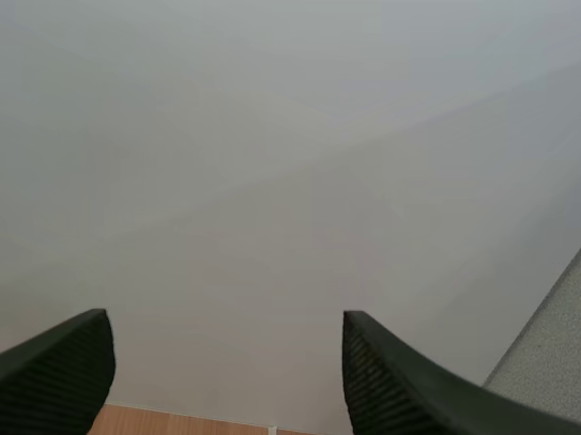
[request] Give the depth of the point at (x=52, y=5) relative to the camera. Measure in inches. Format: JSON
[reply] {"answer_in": 12.4}
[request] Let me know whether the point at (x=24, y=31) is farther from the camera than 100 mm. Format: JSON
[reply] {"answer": true}
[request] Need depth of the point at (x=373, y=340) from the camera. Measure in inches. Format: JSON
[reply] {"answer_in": 3.7}
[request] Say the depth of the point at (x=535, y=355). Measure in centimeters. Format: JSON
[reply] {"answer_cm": 50.9}
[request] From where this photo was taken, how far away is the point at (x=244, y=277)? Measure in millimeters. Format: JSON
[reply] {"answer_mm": 458}
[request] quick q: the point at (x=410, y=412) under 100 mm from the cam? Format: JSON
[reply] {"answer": true}
